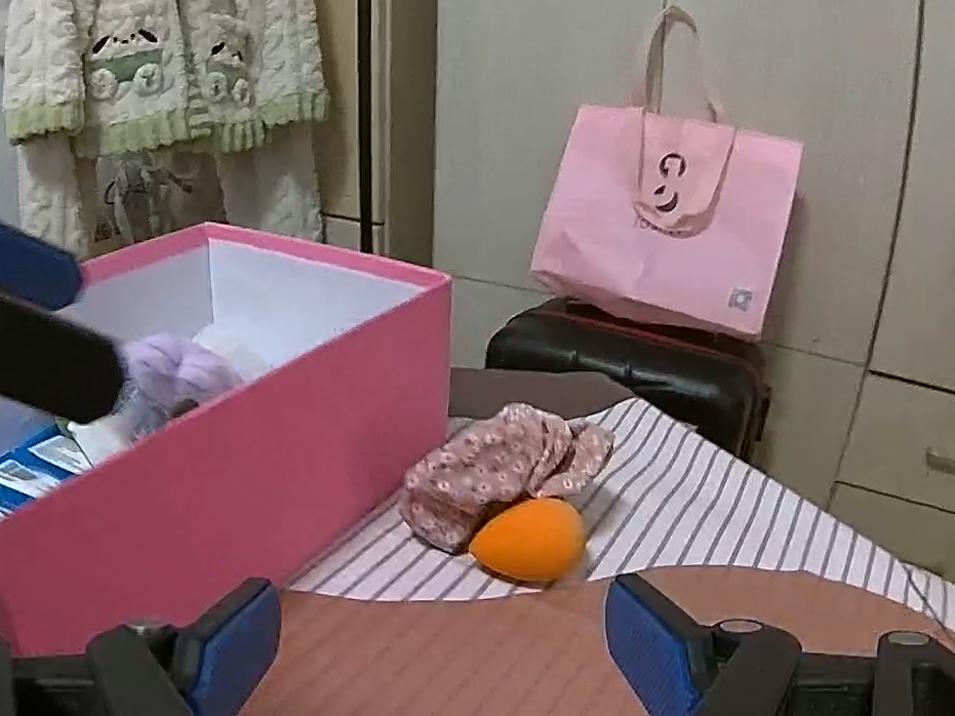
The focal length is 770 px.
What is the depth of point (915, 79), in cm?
76.8
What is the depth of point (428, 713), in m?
0.293
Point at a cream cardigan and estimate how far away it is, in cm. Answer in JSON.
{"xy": [164, 14], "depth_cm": 100.5}
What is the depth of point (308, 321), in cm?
47.9
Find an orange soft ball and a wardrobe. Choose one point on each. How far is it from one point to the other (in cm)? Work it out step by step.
Orange soft ball: at (528, 540), depth ≈ 34.9 cm
Wardrobe: at (790, 4), depth ≈ 80.6 cm
Difference across the image ≈ 71.9 cm
Depth difference = 80.6 - 34.9 = 45.7 cm
Distance = √(difference across the image² + depth difference²) = √(71.9² + 45.7²) = 85.2 cm
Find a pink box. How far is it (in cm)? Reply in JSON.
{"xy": [226, 476], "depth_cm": 29.7}
